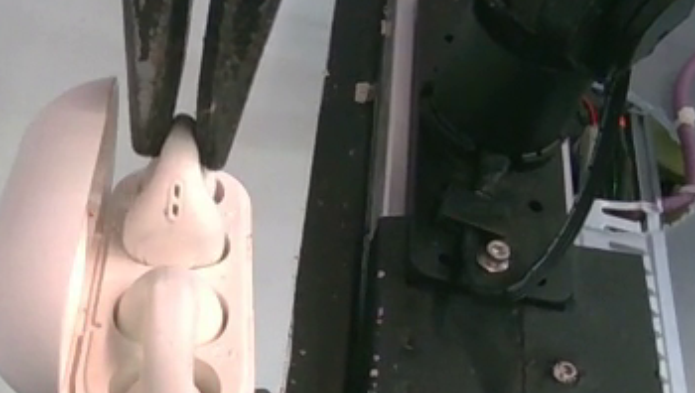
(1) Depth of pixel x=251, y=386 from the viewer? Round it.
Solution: About 11 centimetres.
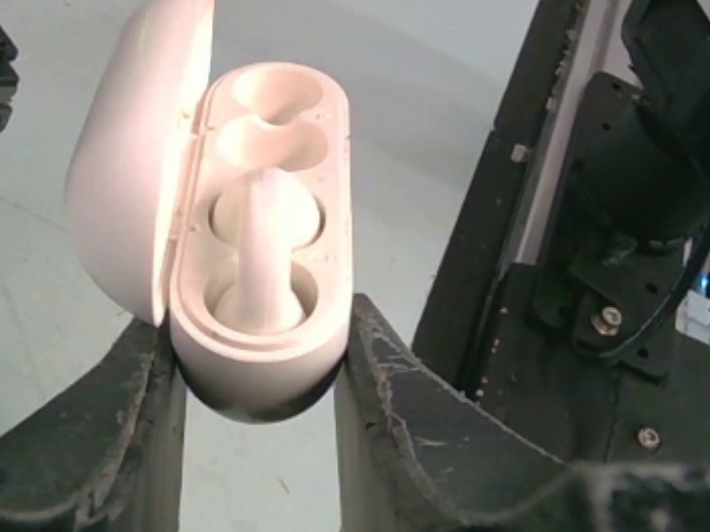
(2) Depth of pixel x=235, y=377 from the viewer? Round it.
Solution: About 11 centimetres.
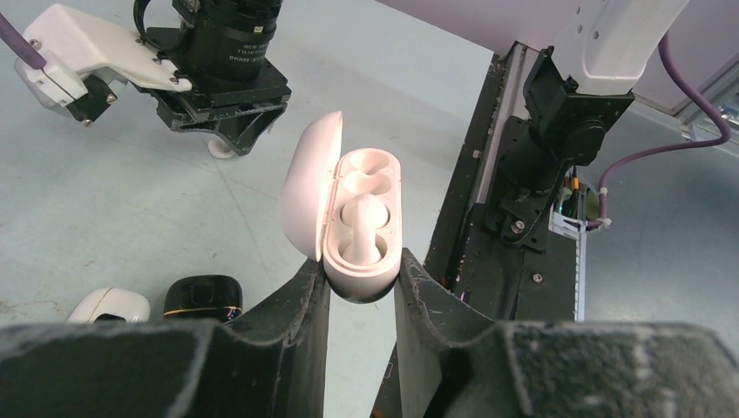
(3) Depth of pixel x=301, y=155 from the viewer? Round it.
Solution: About 12 centimetres.
